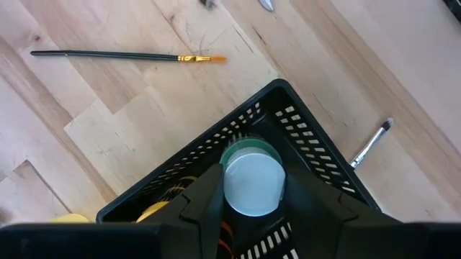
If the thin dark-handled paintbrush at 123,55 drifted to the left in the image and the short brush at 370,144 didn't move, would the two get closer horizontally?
No
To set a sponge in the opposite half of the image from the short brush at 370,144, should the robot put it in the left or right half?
Left
